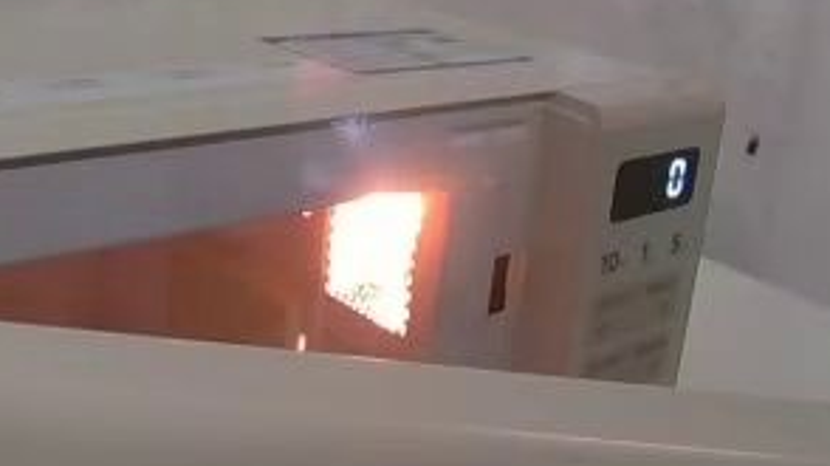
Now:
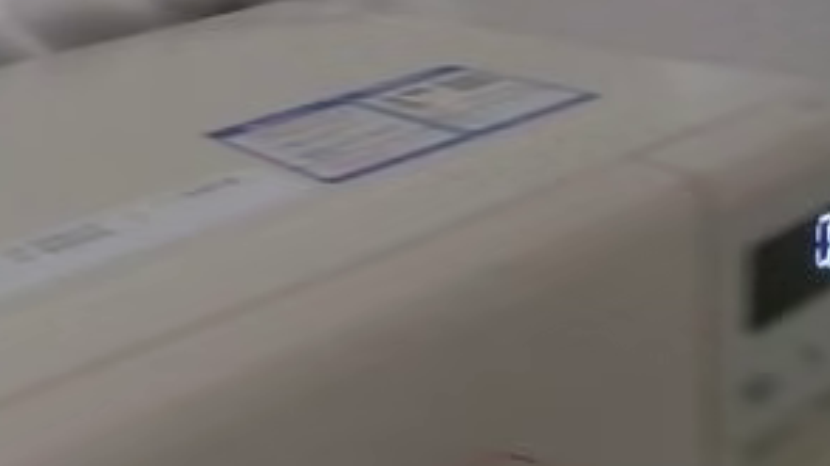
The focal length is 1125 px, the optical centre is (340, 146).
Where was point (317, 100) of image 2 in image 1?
[332, 34]
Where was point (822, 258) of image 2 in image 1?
[663, 188]
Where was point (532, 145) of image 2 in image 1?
[489, 77]
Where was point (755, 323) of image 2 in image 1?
[612, 216]
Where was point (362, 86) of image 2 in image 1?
[363, 31]
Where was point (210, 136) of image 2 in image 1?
[261, 41]
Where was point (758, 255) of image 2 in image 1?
[623, 171]
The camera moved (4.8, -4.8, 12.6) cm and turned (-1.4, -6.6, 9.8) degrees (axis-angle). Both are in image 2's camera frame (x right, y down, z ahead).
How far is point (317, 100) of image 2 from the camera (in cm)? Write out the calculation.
Match in image 1: (332, 34)
Lens distortion: small
Corrected for the turn = (332, 34) rotated by (1.4, 6.6, -9.8) degrees = (440, -2)
Shift in x = 440 - 317 = 123 px
Pixels from centre = 440 - 340 = 100 px
Depth = (focal length * move right - pixels from centre * move ahead) / shift = (1125 * 4.8 - 100 * 12.6) / 123 = (5400 - 1260) / 123 = 4140 / 123 = 33.7 cm
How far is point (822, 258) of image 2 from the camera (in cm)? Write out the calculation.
Match in image 1: (663, 188)
Lens distortion: small
Corrected for the turn = (663, 188) rotated by (1.4, 6.6, -9.8) degrees = (808, 93)
Shift in y = 93 - 258 = -165 px
Pixels from centre = 93 - 146 = -53 px
Depth = (focal length * move down - pixels from centre * move ahead) / shift = (1125 * (-4.8) - (-53) * 12.6) / (-165) = (-5400 - (-667.8)) / (-165) = -4732.2 / (-165) = 28.7 cm
